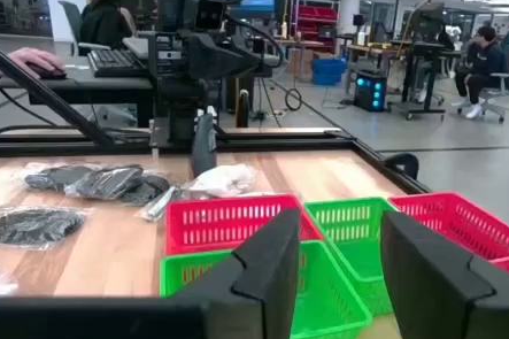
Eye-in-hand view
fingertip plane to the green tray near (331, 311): 17.5 cm
